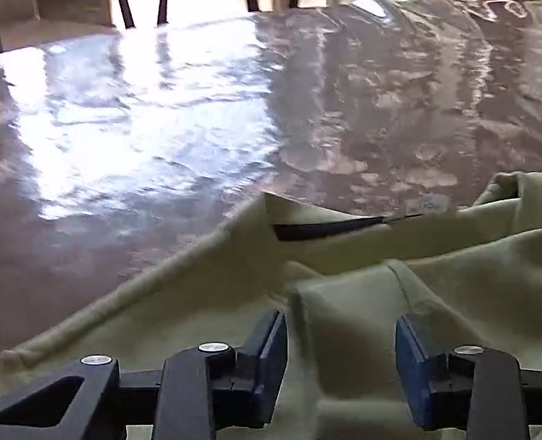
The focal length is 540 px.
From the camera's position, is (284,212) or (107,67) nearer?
(284,212)

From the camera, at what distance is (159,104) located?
1.462 feet

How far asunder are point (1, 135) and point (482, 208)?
15.03 inches

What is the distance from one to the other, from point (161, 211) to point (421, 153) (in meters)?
0.183

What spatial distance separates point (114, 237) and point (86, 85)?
237 mm

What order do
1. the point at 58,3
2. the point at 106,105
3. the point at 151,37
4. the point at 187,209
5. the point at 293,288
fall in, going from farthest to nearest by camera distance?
the point at 58,3, the point at 151,37, the point at 106,105, the point at 187,209, the point at 293,288

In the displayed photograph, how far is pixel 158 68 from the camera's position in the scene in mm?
505

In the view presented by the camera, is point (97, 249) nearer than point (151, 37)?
Yes

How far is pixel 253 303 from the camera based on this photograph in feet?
0.842

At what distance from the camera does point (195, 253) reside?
10.64 inches

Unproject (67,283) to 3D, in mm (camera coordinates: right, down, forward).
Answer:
(-113, 35, 282)

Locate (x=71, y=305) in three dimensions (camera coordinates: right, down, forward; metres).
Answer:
(-0.106, 0.045, 0.269)

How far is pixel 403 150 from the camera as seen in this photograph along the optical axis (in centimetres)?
37.2

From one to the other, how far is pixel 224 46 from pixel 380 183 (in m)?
0.282

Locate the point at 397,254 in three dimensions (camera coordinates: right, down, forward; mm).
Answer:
(62, 17, 262)

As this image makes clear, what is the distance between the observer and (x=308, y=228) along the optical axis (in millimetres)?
277

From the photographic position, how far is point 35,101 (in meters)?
0.466

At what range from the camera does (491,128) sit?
396 millimetres

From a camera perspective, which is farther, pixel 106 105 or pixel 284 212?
pixel 106 105

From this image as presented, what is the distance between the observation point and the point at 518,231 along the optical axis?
0.260m

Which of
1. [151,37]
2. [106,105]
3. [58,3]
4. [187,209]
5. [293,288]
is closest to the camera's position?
[293,288]

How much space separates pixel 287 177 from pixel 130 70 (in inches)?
9.63

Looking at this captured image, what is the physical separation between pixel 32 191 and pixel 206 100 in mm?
167
